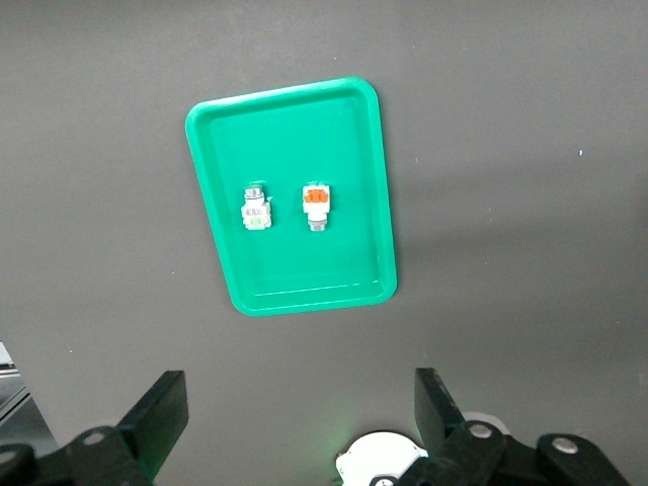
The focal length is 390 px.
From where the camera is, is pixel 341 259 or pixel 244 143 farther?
pixel 341 259

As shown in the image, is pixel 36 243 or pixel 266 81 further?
pixel 36 243

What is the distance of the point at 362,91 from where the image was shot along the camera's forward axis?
50.6cm

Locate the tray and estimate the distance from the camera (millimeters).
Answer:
(305, 142), 562 millimeters

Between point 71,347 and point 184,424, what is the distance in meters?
0.73

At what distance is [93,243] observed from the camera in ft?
2.12

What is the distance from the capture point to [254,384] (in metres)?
0.73

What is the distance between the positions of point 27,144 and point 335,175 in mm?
472

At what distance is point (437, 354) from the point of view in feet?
2.23

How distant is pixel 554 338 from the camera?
651 millimetres

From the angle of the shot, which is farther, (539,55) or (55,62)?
(55,62)

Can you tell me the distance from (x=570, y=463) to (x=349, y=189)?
1.676ft

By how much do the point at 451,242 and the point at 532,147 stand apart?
6.82 inches

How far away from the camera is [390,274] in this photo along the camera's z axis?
59.8 centimetres

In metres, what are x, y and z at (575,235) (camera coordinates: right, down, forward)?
(0.373, -0.018, 0.584)

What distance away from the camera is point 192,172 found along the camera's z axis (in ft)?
1.94

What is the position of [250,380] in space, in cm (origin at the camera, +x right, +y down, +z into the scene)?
(-14.2, 24.7, 72.9)

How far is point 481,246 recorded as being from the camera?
1.973 ft
